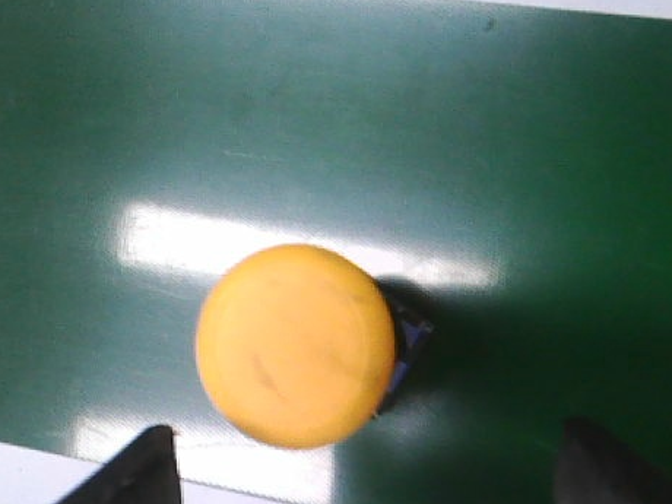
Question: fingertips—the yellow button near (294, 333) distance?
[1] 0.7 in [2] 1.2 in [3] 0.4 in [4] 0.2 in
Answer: [2]

